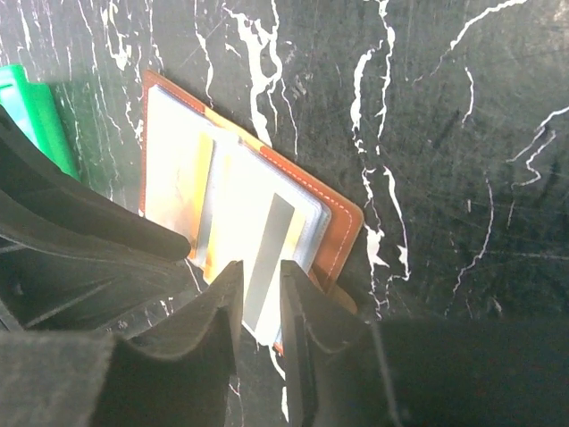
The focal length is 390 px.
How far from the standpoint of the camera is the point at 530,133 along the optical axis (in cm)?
11.0

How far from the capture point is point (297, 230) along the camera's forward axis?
6.47 inches

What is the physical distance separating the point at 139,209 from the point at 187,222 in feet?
0.28

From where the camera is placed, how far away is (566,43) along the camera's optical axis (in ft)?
0.33

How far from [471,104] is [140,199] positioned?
9.17 inches

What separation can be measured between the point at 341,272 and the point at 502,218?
0.227ft

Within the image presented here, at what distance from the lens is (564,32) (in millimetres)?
99

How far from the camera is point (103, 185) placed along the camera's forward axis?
33.3 cm

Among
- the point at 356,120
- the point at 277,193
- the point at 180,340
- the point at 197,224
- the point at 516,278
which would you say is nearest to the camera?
the point at 180,340

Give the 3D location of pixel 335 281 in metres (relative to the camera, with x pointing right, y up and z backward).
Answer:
(0.022, -0.030, -0.171)

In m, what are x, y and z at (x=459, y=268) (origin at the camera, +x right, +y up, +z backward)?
(0.060, -0.019, -0.135)

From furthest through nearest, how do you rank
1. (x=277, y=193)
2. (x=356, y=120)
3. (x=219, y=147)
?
1. (x=219, y=147)
2. (x=277, y=193)
3. (x=356, y=120)

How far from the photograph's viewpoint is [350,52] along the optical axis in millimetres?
139

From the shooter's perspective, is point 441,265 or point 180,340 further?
point 441,265

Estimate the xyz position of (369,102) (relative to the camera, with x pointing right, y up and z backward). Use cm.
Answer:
(3.0, 4.0, -14.0)

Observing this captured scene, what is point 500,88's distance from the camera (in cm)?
11.1

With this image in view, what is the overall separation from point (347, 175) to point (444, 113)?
44 mm

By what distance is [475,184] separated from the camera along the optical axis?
12.3cm

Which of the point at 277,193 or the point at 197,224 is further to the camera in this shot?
the point at 197,224

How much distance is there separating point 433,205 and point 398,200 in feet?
0.04

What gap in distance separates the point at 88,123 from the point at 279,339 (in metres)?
0.24

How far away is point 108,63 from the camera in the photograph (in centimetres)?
26.3

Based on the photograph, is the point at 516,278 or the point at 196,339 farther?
the point at 516,278
